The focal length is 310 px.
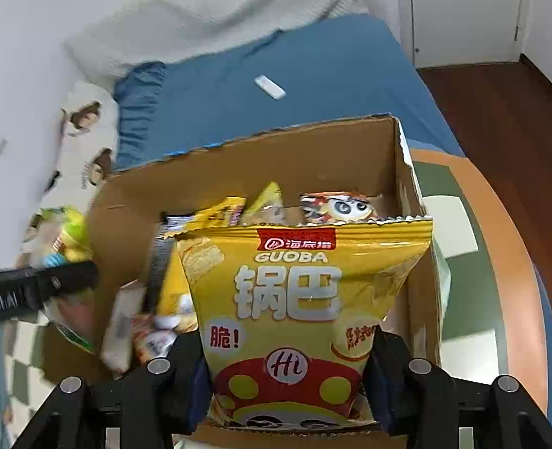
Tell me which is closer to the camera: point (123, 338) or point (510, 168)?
point (123, 338)

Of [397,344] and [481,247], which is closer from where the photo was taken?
[397,344]

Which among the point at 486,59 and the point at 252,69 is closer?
the point at 252,69

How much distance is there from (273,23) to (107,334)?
1.353 metres

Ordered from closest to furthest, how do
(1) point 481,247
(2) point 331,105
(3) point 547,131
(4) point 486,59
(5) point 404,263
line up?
1. (5) point 404,263
2. (1) point 481,247
3. (2) point 331,105
4. (3) point 547,131
5. (4) point 486,59

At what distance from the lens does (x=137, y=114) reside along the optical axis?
3.808 ft

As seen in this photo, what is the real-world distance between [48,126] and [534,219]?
2118 mm

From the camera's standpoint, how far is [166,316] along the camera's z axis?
0.243 meters

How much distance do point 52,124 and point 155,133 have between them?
578 millimetres

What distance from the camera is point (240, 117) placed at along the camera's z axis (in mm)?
970

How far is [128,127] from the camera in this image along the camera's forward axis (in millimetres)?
1138

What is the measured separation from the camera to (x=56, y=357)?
21.3 cm

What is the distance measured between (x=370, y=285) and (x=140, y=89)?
4.827 feet

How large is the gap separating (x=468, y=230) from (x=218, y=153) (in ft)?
0.753

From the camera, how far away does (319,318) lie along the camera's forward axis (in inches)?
3.16

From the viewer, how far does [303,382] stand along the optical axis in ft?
0.280

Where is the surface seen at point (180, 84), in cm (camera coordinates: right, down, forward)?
(-41.0, -59.3, 118.0)

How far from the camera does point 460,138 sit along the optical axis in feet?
4.017

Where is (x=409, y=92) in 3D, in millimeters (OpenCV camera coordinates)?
(397, -397, 809)

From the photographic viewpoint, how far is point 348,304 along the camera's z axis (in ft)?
0.259

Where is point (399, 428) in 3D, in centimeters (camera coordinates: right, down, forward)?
(3.2, 5.4, 6.4)

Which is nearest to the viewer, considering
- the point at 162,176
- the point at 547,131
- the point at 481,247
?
the point at 481,247

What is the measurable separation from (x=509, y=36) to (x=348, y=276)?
2.136 metres
